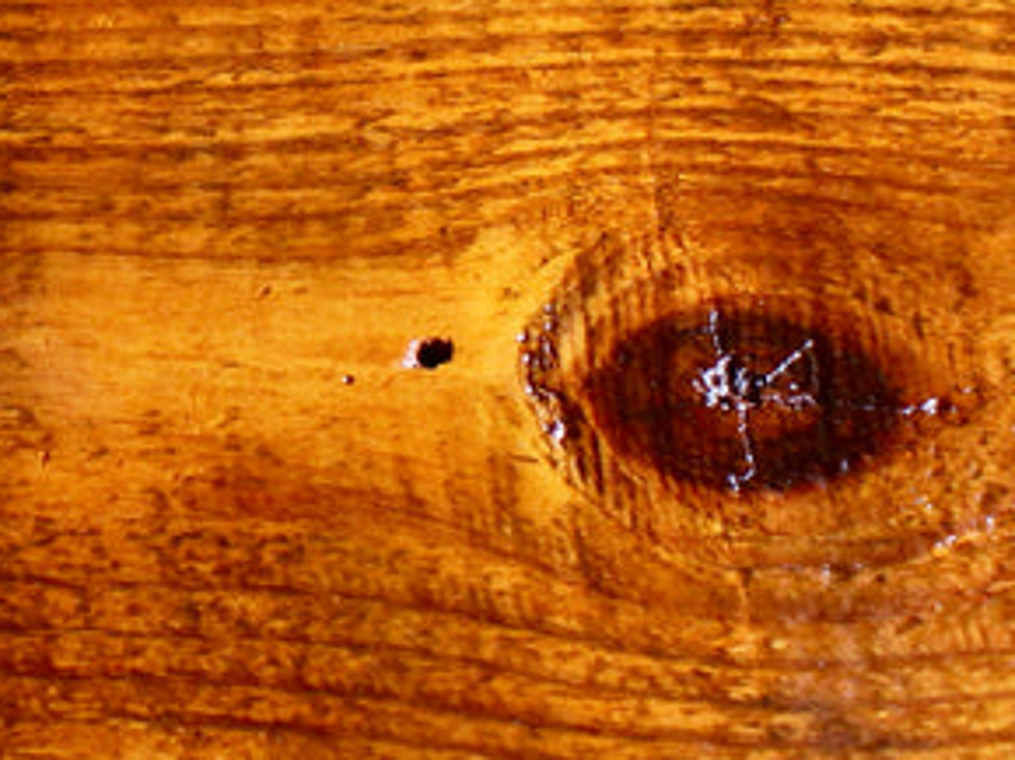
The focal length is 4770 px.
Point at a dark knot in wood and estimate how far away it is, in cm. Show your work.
Position in the image: (719, 380)
Edges: (519, 355), (953, 408)
Size in the image = √((953 - 519)² + (408 - 355)²) = 437 px
Actual size ≈ 6.4 cm
Depth = focal length × actual size / size in the image = 4770 × 6.4 / 437 = 69.9 cm
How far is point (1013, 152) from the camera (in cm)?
72.0
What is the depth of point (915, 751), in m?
0.660
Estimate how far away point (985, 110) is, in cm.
72.6
